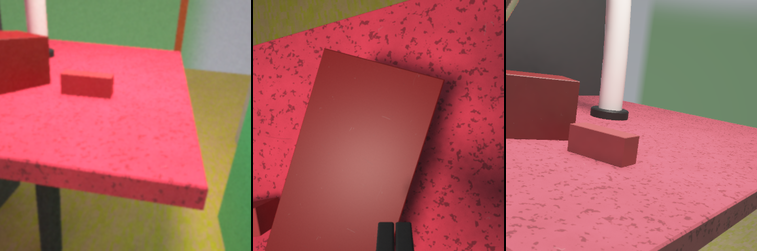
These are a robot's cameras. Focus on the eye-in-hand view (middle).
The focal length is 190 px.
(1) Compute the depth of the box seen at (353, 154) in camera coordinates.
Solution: 15.3 cm
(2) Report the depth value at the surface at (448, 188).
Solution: 22.4 cm
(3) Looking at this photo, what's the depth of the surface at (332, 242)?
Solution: 15.6 cm
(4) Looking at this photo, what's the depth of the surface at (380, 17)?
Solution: 24.6 cm
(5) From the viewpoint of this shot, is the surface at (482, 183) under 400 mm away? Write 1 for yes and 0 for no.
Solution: 1
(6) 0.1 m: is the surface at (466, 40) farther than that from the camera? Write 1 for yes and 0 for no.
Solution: 1
